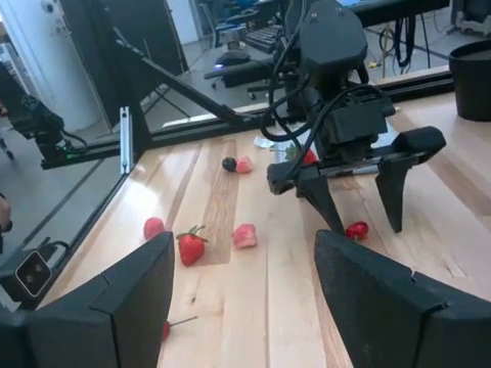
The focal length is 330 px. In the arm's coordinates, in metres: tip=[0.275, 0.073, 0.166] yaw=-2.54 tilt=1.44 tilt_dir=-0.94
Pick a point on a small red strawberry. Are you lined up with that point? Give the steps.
Small red strawberry: at (190, 243)
Spot straight below the gripper: below the image
Offset right in the image ≈ -0.071 m
Offset up in the image ≈ 0.221 m
Image right, in the arm's axes = (cos(yaw), sin(yaw)) = (cos(-2.54), sin(-2.54)) = (-0.824, -0.566)
Image up, in the arm's axes = (-sin(yaw), cos(yaw)) = (0.566, -0.824)
Move = offset right · image right + offset up · image up = -0.071 · (-0.824, -0.566) + 0.221 · (0.566, -0.824) = (0.184, -0.142) m
New position = tip + move = (0.275, 0.073) + (0.184, -0.142) = (0.459, -0.069) m
Distance to move = √(0.184² + (-0.142)²) = 0.232 m
Lined up (within 0.02 m)? 0.232 ≥ 0.02, so no
